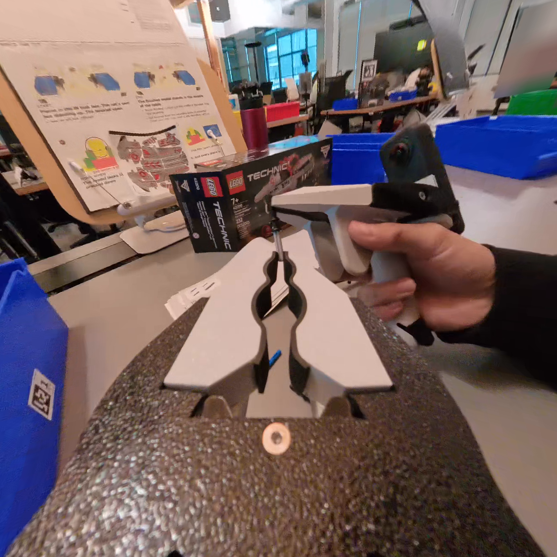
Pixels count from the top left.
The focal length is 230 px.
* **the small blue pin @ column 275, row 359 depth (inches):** 9.6
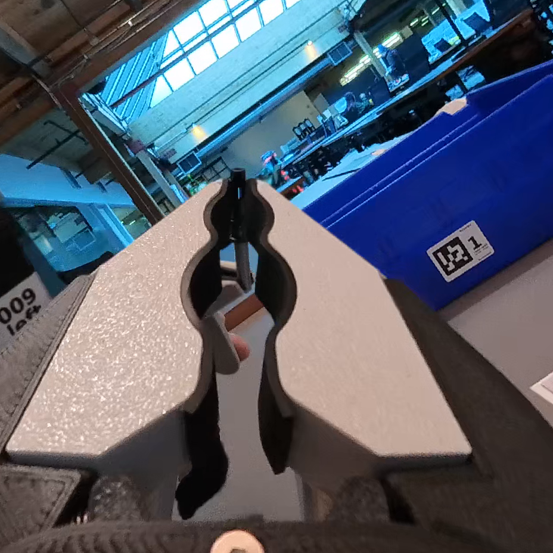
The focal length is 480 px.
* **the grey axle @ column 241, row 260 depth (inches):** 6.1
